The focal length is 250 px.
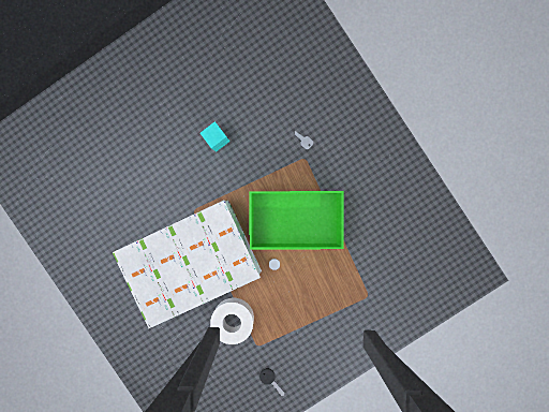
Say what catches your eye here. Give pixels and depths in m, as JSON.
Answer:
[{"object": "tray", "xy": [296, 219], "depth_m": 0.424}, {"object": "key", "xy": [305, 141], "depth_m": 0.420}, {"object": "block", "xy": [214, 136], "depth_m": 0.395}, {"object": "book", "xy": [188, 263], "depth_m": 0.395}, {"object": "coin", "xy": [273, 264], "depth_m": 0.427}]

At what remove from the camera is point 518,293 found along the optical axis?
4.286ft

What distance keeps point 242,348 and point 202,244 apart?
0.665 ft

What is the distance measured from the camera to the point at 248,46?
0.42 metres

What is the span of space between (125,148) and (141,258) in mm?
191

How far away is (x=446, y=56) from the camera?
128.0cm

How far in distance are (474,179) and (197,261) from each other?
149.6 cm

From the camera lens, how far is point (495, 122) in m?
1.28

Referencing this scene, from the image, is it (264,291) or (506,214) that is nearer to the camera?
(264,291)

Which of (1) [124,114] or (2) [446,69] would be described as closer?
(1) [124,114]

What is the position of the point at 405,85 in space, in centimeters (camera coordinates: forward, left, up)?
(128.7, -68.6, 63.0)

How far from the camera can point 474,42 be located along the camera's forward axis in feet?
4.19

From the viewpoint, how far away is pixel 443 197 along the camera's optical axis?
42.2cm

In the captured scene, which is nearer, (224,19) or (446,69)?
(224,19)

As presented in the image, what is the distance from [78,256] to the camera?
0.43 metres

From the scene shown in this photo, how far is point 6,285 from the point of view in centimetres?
134.8

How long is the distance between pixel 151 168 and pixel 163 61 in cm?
18.5

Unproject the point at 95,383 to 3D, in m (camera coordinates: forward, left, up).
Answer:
(1.355, 0.981, -0.975)
